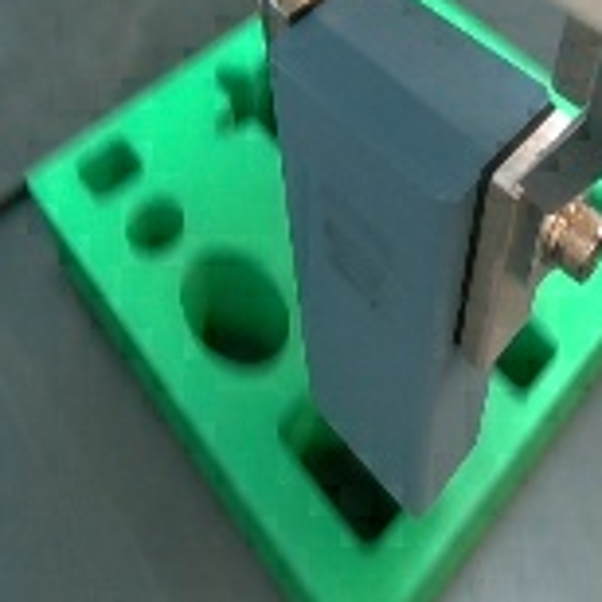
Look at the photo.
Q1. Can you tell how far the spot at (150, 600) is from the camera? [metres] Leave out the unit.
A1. 0.255

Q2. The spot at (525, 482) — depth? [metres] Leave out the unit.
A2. 0.266

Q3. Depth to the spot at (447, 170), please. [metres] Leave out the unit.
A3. 0.108

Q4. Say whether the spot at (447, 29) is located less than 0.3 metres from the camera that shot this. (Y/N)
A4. Y

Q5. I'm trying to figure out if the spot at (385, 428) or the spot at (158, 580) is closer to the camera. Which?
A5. spot at (385, 428)

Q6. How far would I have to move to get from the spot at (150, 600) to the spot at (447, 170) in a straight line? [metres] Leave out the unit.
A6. 0.204

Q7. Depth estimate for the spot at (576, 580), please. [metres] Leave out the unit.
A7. 0.243

